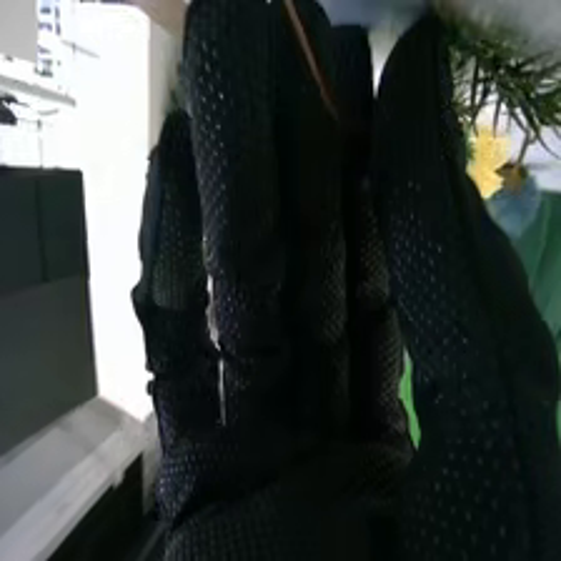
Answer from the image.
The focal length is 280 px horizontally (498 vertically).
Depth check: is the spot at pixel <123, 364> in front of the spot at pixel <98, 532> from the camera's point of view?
no
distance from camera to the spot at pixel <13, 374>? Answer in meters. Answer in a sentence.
Seen from the camera, the spot at pixel <13, 374> lies at a depth of 0.62 m.
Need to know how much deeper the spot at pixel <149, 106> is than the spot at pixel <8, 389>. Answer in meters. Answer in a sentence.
Depth-wise, the spot at pixel <149, 106> exceeds the spot at pixel <8, 389> by 1.72 m.
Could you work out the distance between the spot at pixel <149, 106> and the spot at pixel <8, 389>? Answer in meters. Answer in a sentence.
The Euclidean distance from the spot at pixel <149, 106> to the spot at pixel <8, 389> measures 2.03 m.
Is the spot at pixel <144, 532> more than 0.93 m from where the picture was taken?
yes
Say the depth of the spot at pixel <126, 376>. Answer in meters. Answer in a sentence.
The camera is separated from the spot at pixel <126, 376> by 2.45 m.
